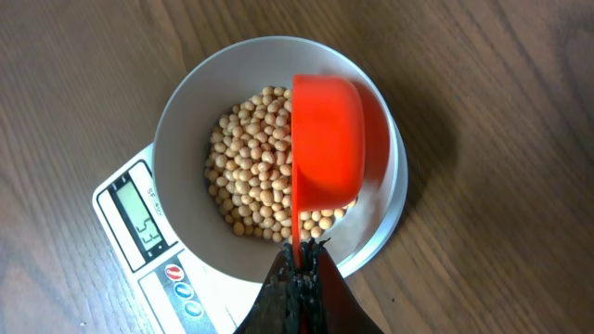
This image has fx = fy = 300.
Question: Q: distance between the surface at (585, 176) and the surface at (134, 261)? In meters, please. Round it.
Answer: 0.32 m

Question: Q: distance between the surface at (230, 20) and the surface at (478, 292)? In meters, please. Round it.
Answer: 0.27 m

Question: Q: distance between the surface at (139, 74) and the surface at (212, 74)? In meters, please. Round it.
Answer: 0.13 m

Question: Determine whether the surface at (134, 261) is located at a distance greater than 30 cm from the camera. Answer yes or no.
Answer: no

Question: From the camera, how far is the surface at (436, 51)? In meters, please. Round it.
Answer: 0.22 m

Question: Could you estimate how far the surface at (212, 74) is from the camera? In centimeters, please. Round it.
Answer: 16 cm

